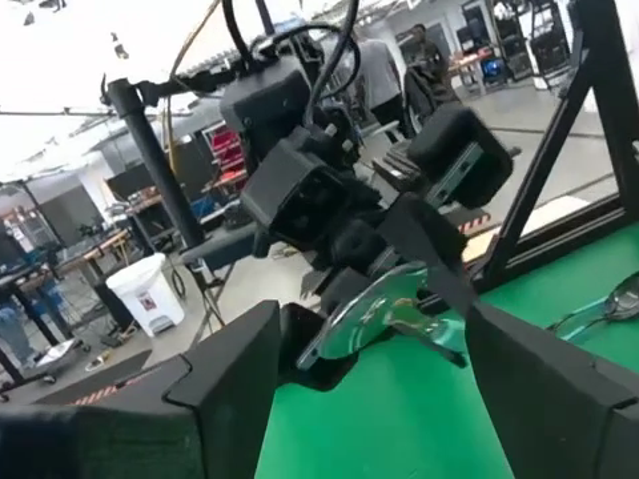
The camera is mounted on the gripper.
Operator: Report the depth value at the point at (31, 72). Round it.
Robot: About 4.05 m from the camera.
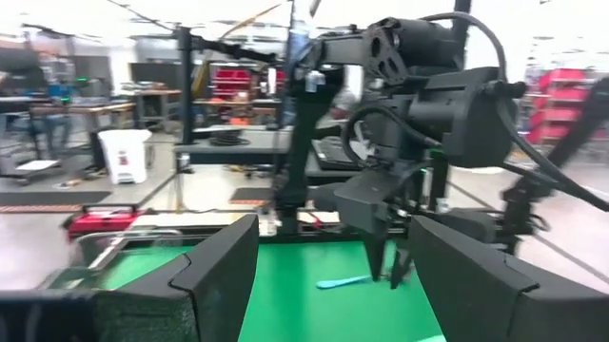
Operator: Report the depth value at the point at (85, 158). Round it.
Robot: About 4.07 m from the camera.
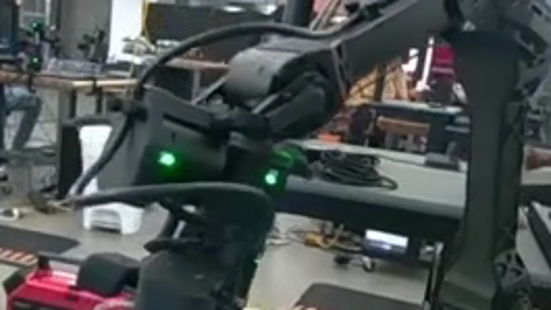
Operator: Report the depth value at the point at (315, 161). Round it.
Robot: About 1.25 m from the camera.
